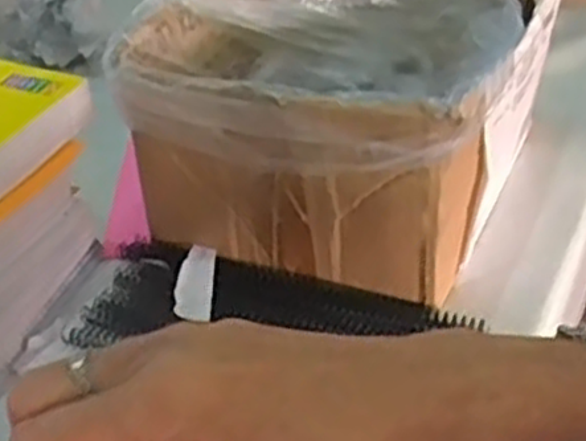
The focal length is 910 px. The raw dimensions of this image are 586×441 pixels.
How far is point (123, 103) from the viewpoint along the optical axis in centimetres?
61.0

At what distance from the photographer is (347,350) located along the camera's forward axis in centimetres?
27.3

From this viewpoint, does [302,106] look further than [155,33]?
No

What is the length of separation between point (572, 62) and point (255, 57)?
32.1 centimetres

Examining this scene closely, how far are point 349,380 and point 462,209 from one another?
0.36 metres

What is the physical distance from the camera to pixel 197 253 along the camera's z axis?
0.66m

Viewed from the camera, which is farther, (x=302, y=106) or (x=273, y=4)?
(x=273, y=4)

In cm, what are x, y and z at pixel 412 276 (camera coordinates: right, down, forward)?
(8.0, 3.7, 61.0)

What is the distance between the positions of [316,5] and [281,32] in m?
0.04

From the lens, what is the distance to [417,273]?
60.6cm

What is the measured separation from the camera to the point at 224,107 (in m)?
0.57

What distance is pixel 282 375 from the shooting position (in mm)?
260

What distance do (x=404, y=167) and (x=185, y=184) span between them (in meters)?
0.17

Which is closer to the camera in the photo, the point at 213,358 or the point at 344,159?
the point at 213,358

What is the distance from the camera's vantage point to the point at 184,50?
0.70m

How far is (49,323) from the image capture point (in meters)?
0.64

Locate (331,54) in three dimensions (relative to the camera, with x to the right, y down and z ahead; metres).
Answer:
(0.031, -0.132, 0.726)

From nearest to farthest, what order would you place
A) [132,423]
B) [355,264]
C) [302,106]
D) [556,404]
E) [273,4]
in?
[132,423] < [556,404] < [302,106] < [355,264] < [273,4]

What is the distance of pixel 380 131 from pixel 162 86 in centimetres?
14.4

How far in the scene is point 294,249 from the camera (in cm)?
64.0

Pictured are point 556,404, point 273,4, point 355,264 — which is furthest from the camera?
point 273,4

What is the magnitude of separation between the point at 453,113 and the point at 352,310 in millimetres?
166

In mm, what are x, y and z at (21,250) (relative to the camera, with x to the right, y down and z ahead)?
(-176, 20, 597)
